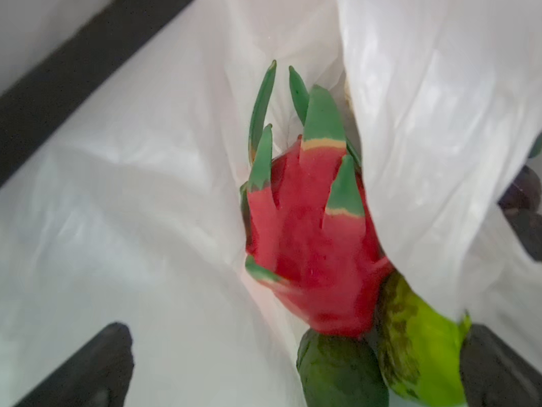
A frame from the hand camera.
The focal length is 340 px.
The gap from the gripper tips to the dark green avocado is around 14 centimetres.
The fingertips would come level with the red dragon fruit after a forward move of 9 centimetres.
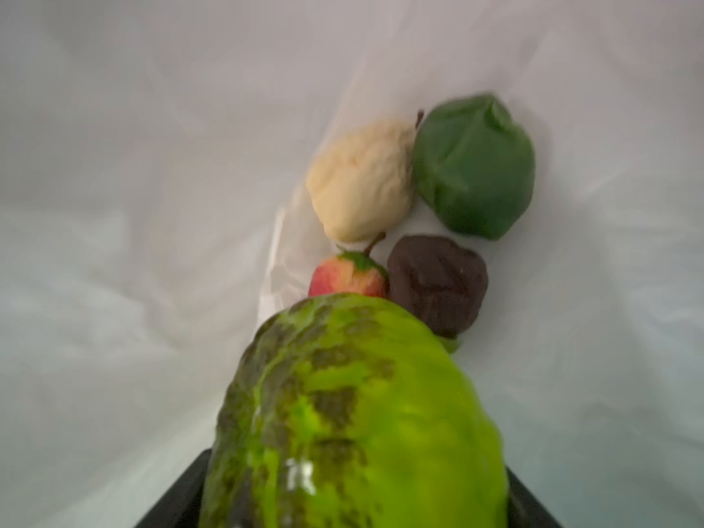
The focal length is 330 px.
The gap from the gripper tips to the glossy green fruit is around 4 centimetres.
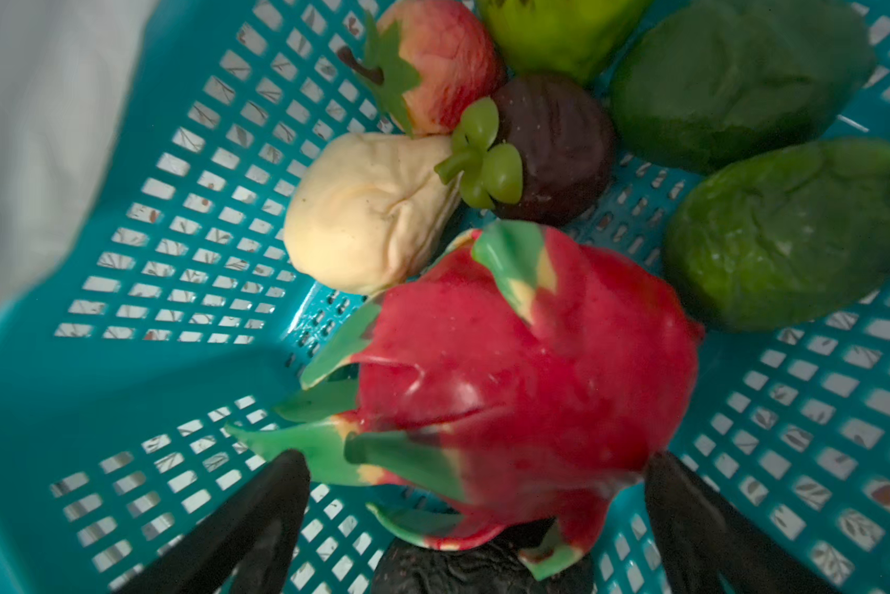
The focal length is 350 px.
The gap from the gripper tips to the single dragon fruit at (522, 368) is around 3 centimetres.
